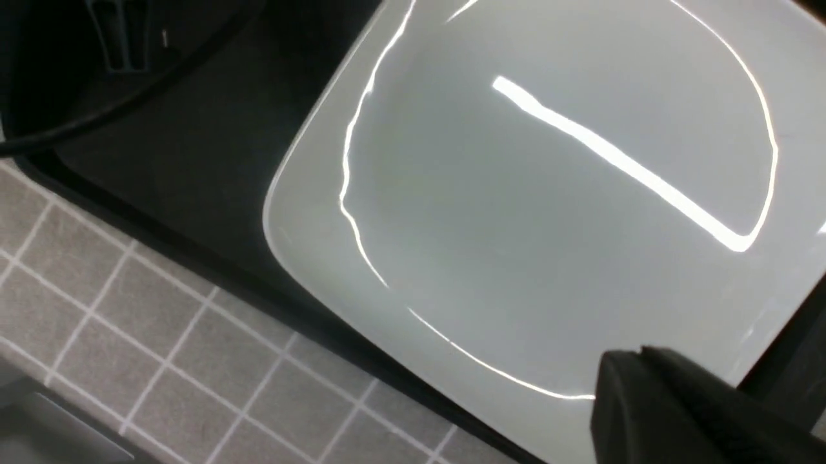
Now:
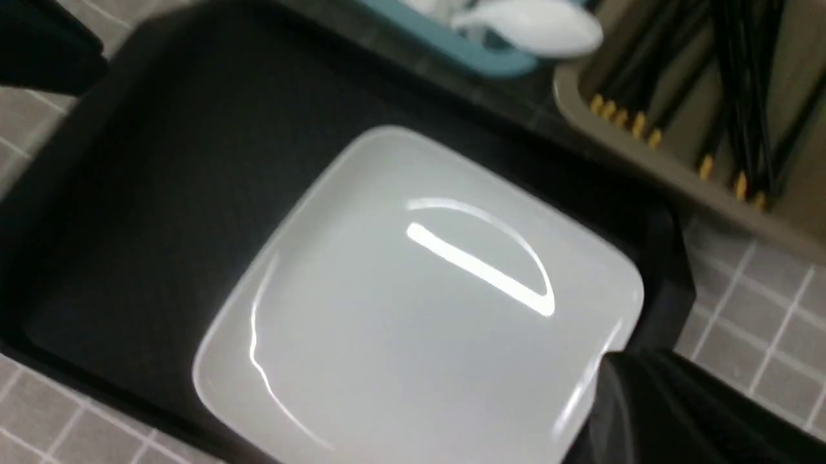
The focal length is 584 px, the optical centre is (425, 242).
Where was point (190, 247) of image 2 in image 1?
[253, 51]
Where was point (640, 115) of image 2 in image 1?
out of view
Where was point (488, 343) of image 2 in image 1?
[661, 202]
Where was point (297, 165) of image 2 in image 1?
out of view
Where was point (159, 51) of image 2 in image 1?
out of view
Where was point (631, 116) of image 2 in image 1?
out of view
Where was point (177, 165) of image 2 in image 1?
out of view
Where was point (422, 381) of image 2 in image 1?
[563, 248]
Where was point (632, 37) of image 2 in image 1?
out of view
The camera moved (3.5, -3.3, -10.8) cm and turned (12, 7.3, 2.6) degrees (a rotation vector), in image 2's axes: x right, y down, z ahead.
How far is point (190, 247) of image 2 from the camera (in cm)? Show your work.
Same point in image 1: (253, 51)
Lens distortion: small
Without the rotation = (253, 51) rotated by (-12, -7.3, -2.6) degrees = (172, 183)
Shift in y = 183 − 247 = -64 px
Pixels from centre = 183 − 242 = -59 px
Depth = (focal length × move down − pixels from centre × move ahead) ÷ shift = (584 × (-3.3) − (-59) × (-10.8)) ÷ (-64) = (-1927.2 − 637.2) ÷ (-64) = -2564.4 ÷ (-64) = 40.1 cm
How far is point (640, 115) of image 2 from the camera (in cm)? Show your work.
Same point in image 1: out of view, so can't triangulate
Depth ≈ 44.4 cm
